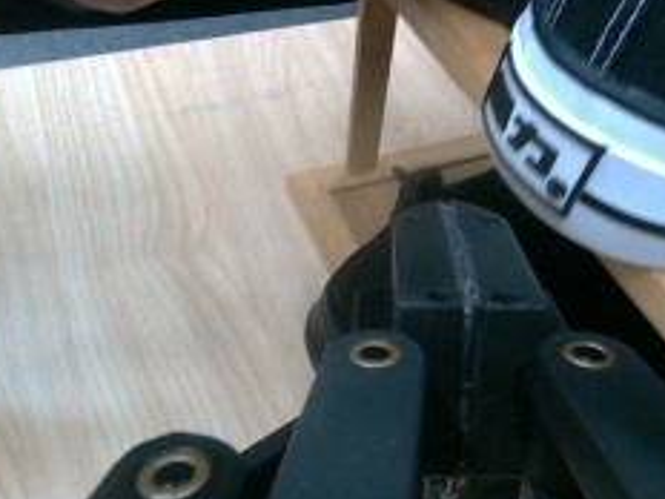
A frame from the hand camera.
> Report the depth difference of the thin rack post at (x=371, y=78) with respect to the point at (x=560, y=402). Use m.
0.262 meters
> How far are the thin rack post at (x=371, y=78) and the point at (x=649, y=90) from each other? Use m.
0.239 meters
> What's the camera's distance to the point at (x=574, y=176)? Use m.
0.112 meters
